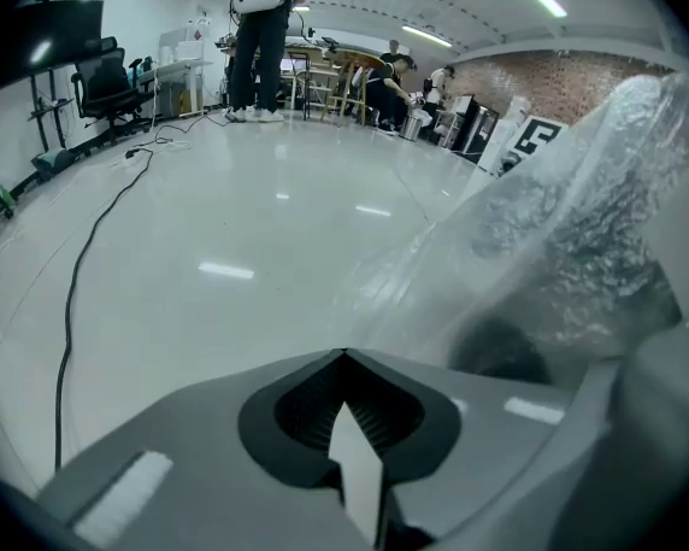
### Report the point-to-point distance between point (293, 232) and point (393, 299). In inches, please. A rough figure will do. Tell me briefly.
About 7 inches apart.

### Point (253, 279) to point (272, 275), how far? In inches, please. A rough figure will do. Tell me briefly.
Straight line: 1 inch.

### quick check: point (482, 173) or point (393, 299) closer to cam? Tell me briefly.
Point (393, 299).

